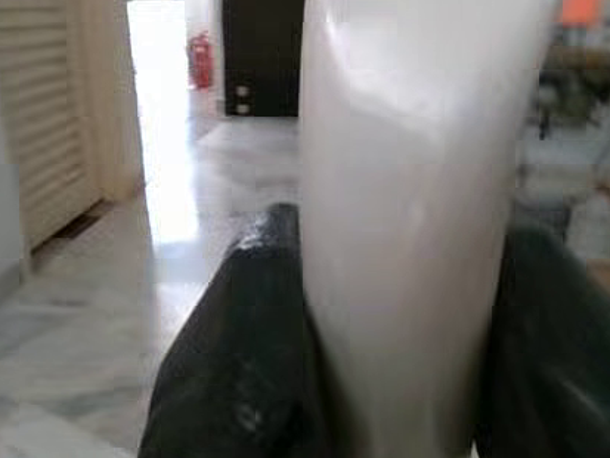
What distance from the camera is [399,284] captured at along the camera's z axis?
5.7 centimetres

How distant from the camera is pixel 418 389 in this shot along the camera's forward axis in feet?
0.205

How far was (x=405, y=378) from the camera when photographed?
62mm

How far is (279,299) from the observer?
6.1 centimetres

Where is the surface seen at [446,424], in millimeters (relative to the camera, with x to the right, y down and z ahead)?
(16, 22, 66)

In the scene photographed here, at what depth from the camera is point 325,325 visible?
62 millimetres

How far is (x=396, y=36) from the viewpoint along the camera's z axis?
58 mm

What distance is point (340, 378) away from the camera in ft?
0.209

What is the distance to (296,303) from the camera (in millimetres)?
62

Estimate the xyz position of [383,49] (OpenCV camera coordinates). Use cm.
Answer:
(0.8, -1.7, 5.8)

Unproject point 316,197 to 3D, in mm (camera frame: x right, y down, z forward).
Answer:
(1, -3, 59)

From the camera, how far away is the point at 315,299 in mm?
62
